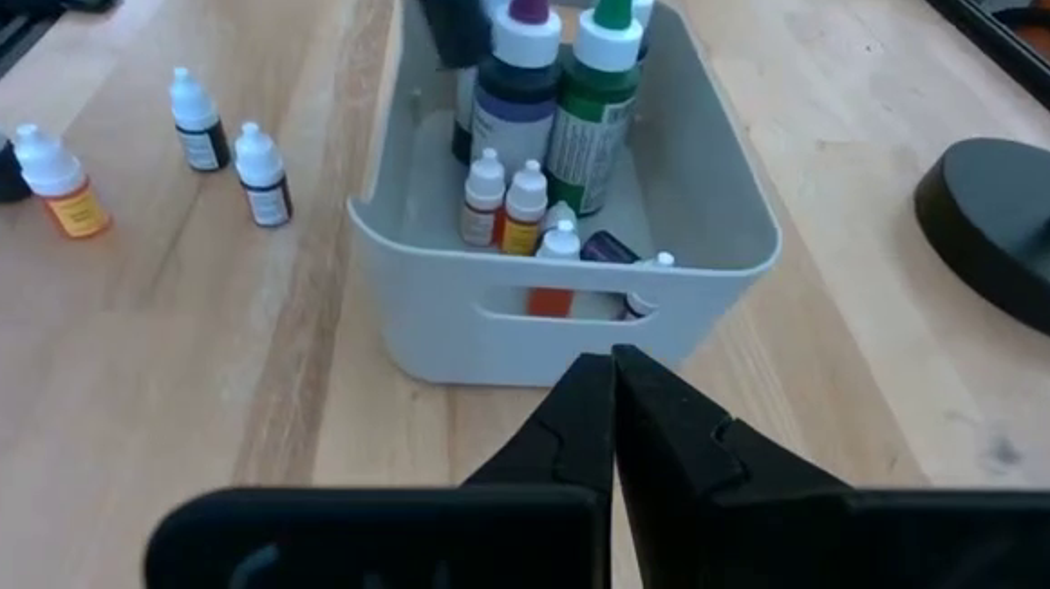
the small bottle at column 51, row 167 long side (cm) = 4.7
